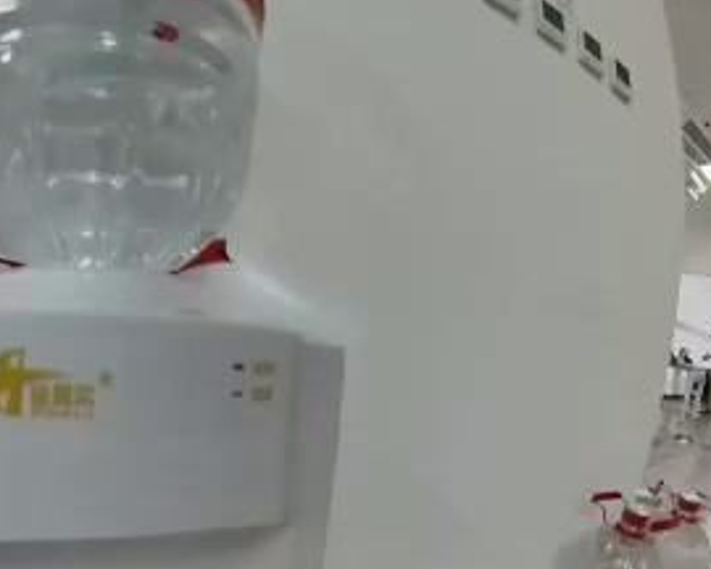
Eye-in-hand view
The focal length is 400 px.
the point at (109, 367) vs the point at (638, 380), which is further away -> The point at (638, 380).
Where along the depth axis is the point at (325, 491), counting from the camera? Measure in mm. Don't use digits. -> Two hundred two millimetres.
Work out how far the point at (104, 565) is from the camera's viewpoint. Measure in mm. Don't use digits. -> One hundred fifty-nine millimetres.
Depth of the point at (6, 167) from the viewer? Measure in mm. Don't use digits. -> One hundred eighty-two millimetres.
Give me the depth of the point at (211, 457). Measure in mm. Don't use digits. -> One hundred sixty-six millimetres.
